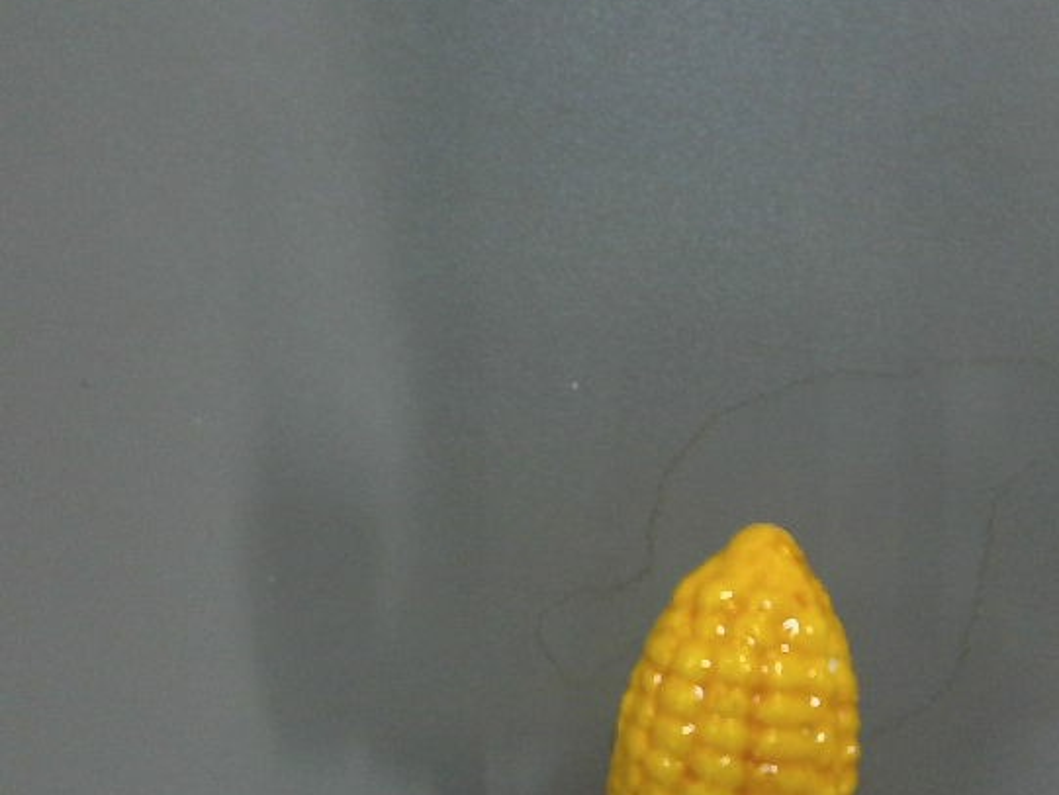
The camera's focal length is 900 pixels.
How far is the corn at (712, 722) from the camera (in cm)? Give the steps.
True size ≈ 3.6 cm
Endpoints: (622, 707), (857, 747)
Size in pixels = √((857 − 622)² + (747 − 707)²) = 238 px
Distance = focal length × true size / size in pixels = 900 × 3.6 / 238 = 13.6 cm
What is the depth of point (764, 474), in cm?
16.8
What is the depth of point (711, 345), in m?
0.166
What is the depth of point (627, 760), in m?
0.138
